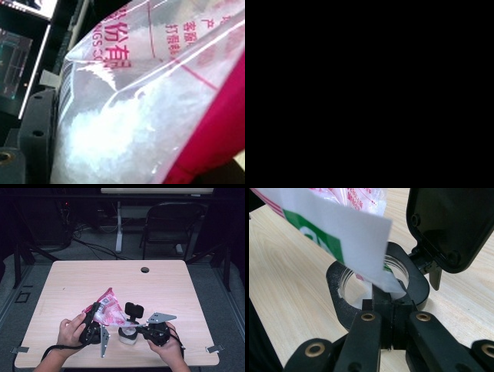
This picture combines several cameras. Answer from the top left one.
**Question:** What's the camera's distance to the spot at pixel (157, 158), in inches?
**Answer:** 2.6 in

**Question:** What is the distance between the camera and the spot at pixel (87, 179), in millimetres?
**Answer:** 71 mm

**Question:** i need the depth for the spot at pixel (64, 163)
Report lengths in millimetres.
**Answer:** 75 mm

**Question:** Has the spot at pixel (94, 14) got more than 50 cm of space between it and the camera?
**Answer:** yes

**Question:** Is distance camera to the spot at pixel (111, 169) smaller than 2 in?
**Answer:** no

